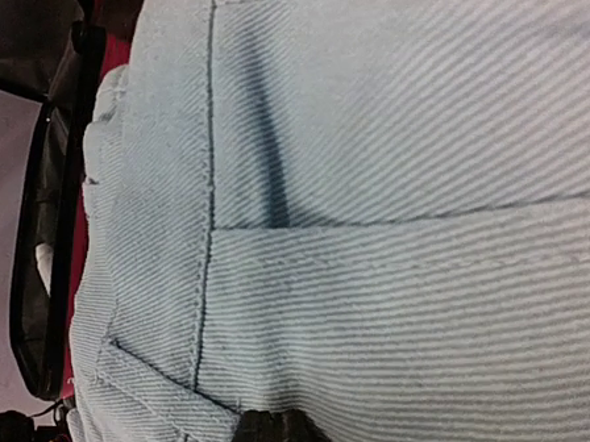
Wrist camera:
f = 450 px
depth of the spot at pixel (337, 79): 10.7 centimetres
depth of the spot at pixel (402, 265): 9.5 centimetres
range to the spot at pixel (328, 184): 10.9 centimetres
